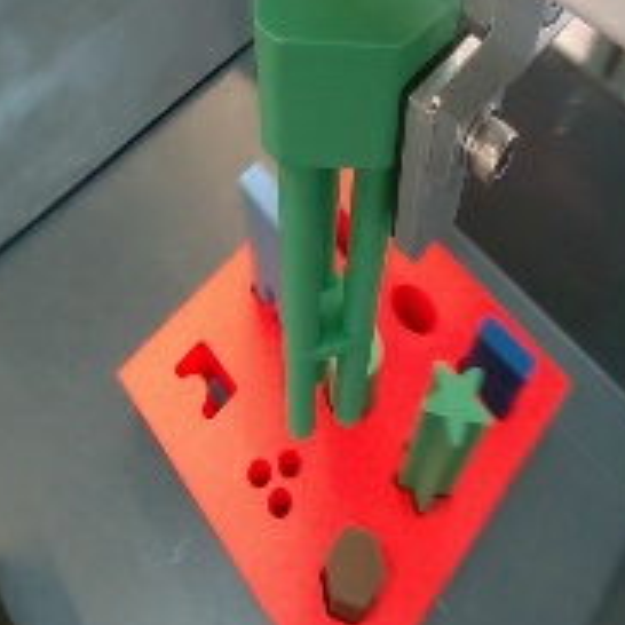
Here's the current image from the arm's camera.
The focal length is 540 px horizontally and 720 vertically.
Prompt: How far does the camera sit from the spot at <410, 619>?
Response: The spot at <410, 619> sits about 32.6 centimetres away.

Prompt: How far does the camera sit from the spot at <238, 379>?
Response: The spot at <238, 379> sits about 38.3 centimetres away.

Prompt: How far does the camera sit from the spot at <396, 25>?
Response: The spot at <396, 25> sits about 10.9 centimetres away.

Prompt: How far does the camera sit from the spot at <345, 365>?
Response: The spot at <345, 365> sits about 19.5 centimetres away.

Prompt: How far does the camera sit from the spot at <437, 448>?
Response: The spot at <437, 448> sits about 28.7 centimetres away.

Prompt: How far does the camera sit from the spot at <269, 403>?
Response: The spot at <269, 403> sits about 37.7 centimetres away.

